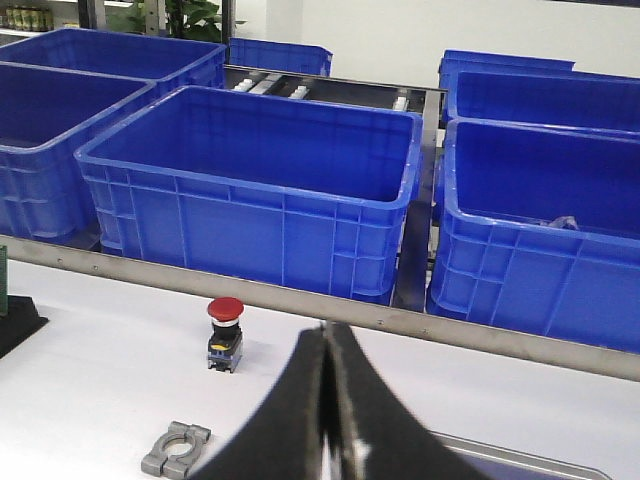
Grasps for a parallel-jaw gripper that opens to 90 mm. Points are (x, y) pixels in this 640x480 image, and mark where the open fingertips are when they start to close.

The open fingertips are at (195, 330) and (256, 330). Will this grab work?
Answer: Yes

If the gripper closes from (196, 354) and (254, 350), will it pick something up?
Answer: No

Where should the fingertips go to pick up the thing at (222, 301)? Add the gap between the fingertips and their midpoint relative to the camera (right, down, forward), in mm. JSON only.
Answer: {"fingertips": [[198, 332], [252, 329]], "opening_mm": 57, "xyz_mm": [-98, 110, 530]}

